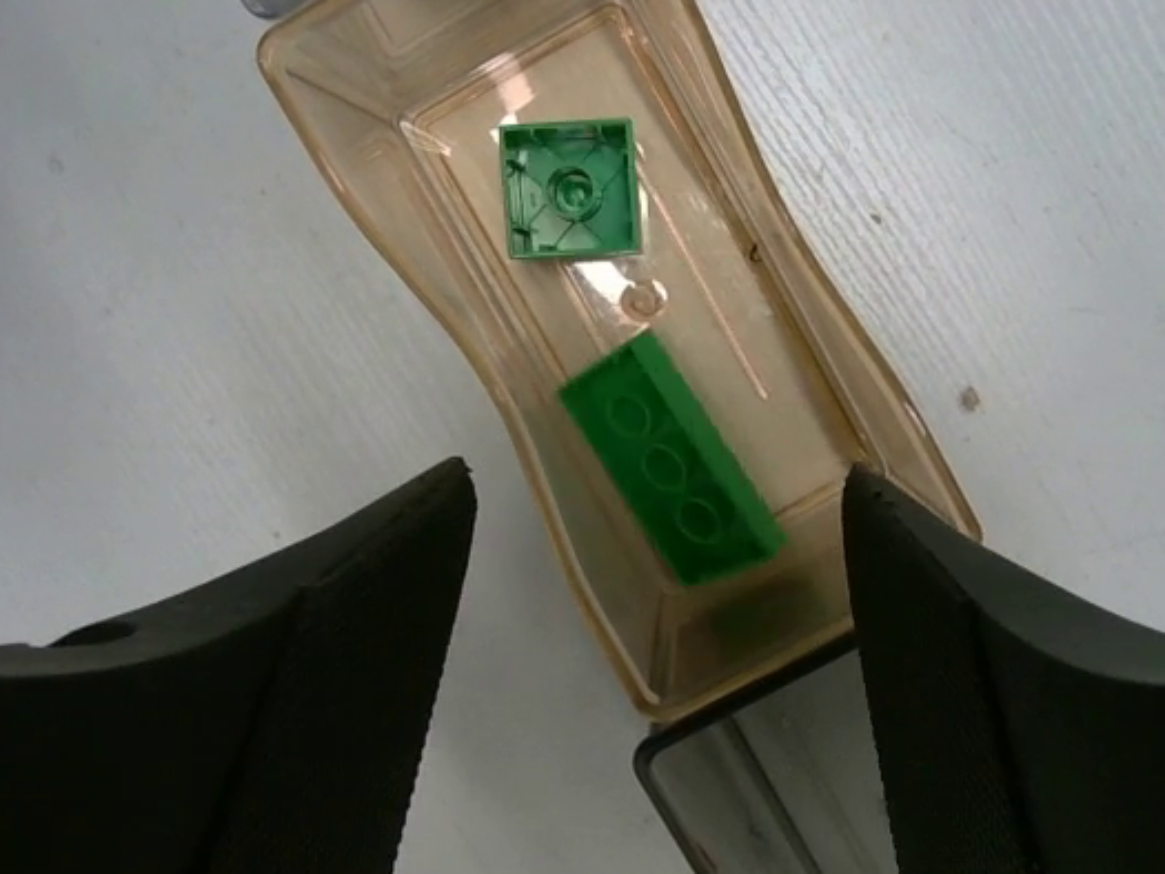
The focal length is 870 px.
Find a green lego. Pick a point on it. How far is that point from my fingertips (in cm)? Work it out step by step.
Where the fingertips would meet: at (653, 482), depth ≈ 14.9 cm
Green lego: at (686, 489), depth ≈ 22.4 cm
Ahead = object depth - fingertip depth = 22.4 - 14.9 = 7.5 cm
Right of the fingertips ≈ 0.5 cm
Down from the fingertips ≈ 1.0 cm
Distance = sqrt(ahead^2 + right^2 + down^2) = sqrt(7.5^2 + 0.5^2 + 1.0^2) = 7.6 cm
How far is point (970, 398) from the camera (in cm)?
23.9
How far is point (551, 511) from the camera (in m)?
0.19
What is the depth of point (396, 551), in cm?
11.3
